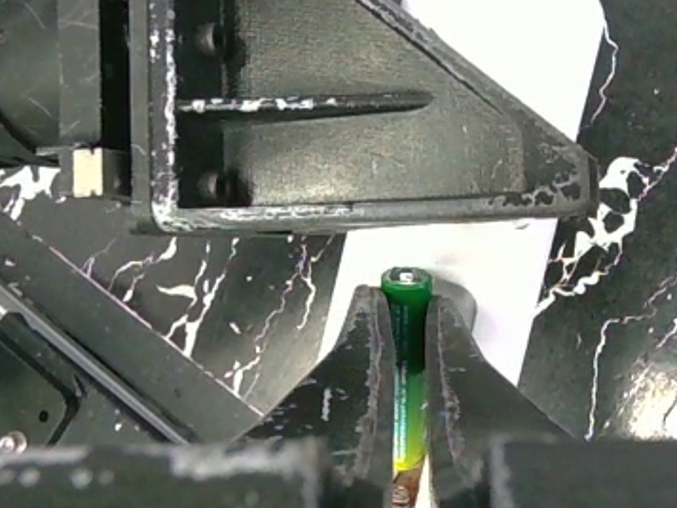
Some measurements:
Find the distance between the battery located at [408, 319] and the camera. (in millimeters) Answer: About 137 millimeters.
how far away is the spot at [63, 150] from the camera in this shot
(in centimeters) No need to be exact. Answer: Roughly 15 centimeters.
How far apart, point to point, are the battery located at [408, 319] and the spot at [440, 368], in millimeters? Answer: Around 33 millimeters.
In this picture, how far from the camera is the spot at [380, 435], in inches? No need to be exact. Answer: 4 inches.
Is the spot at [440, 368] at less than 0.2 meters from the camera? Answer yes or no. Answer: Yes.
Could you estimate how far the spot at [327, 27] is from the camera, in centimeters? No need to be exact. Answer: About 15 centimeters.
